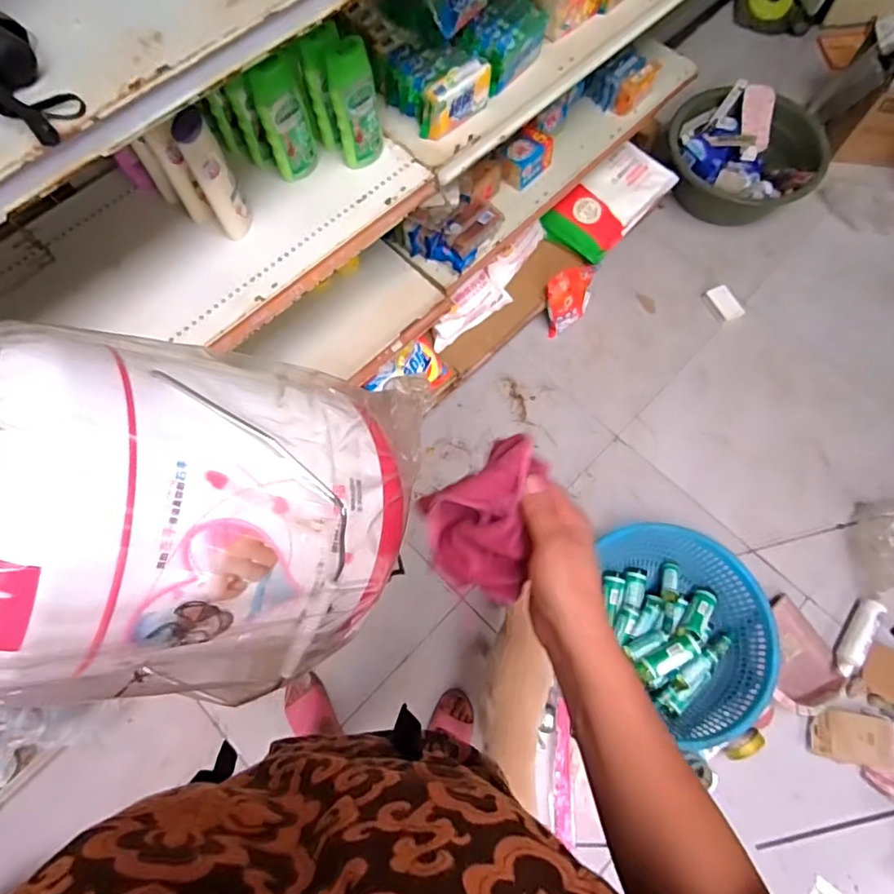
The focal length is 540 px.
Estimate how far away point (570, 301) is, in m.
1.50
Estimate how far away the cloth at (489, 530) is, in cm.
42.1
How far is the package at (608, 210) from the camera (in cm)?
150.3
